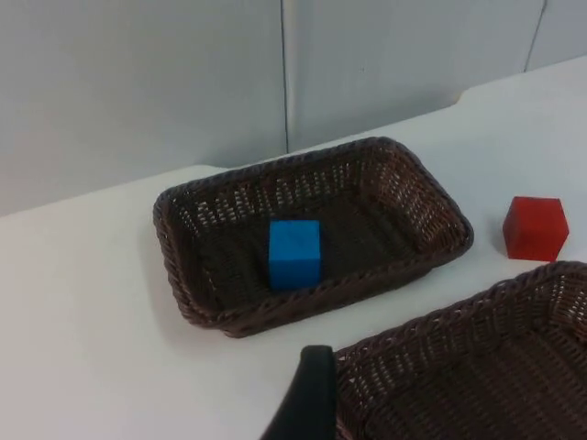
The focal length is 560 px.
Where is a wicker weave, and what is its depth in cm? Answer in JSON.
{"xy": [392, 226], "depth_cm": 63.0}
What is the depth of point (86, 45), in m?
0.577
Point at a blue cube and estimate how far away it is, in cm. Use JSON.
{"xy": [294, 238], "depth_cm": 54.6}
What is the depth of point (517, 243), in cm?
59.7
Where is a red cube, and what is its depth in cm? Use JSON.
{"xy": [535, 225], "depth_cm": 58.5}
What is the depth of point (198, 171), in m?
0.726
